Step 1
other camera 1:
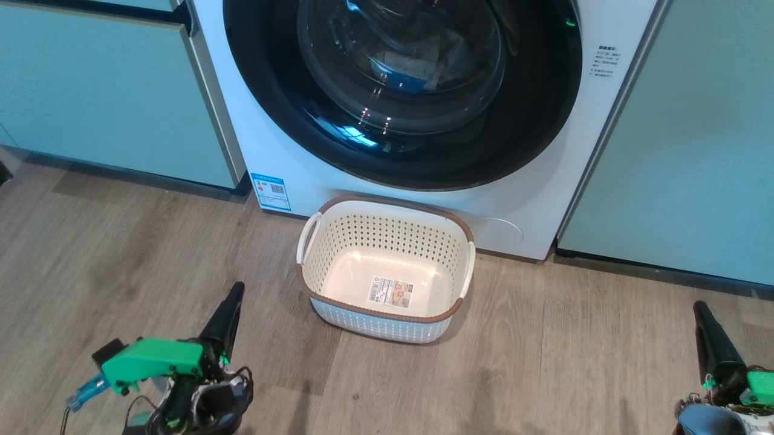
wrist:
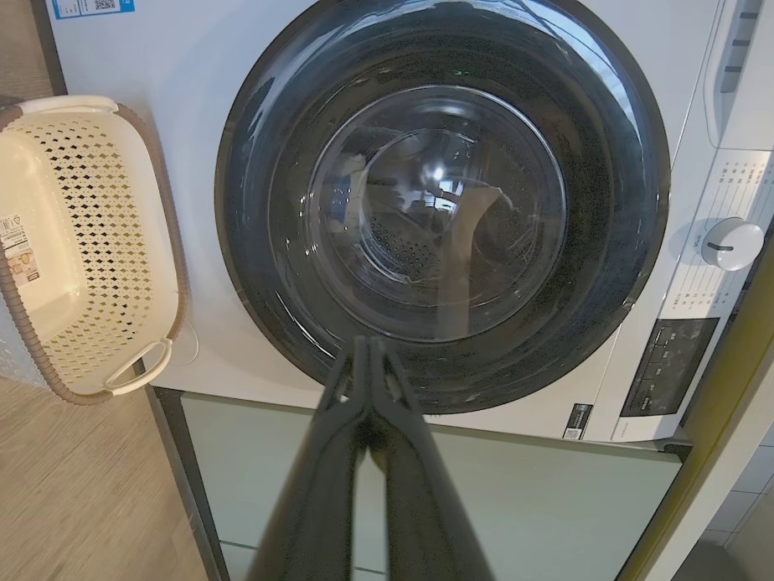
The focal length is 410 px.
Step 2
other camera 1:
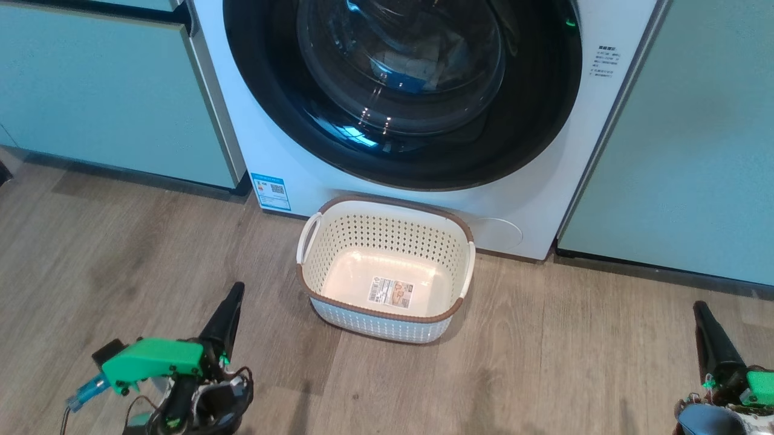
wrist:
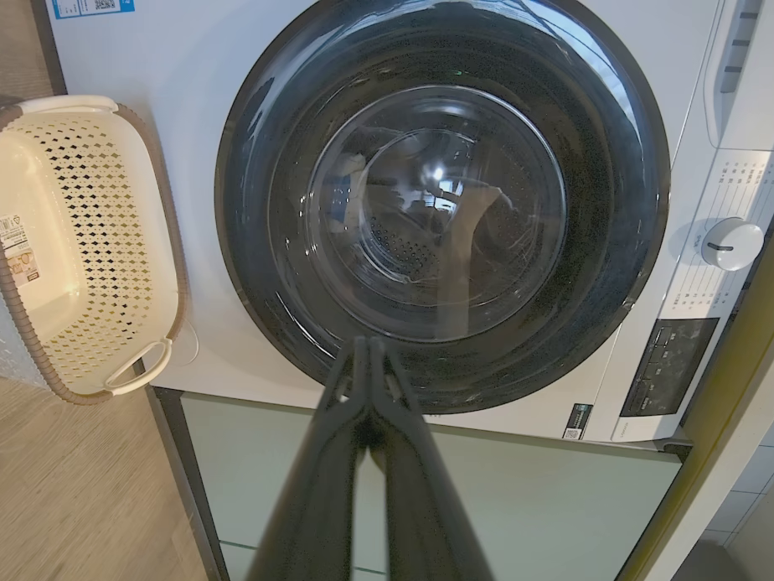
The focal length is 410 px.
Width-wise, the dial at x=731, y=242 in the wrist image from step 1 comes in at 5.7 cm.
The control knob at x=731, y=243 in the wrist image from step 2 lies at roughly 40.4 cm from the camera.
